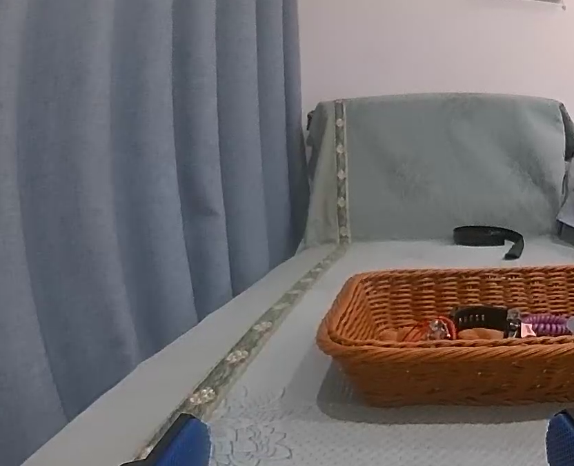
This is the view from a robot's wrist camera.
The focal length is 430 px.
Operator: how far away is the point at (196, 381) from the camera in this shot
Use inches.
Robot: About 15.2 inches
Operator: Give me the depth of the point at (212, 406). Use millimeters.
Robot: About 328 millimeters
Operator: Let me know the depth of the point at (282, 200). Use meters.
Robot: About 1.268 meters
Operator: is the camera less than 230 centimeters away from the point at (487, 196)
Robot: Yes
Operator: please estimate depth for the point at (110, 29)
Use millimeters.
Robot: About 516 millimeters
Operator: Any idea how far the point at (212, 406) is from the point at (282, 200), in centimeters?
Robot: About 97.0 centimeters
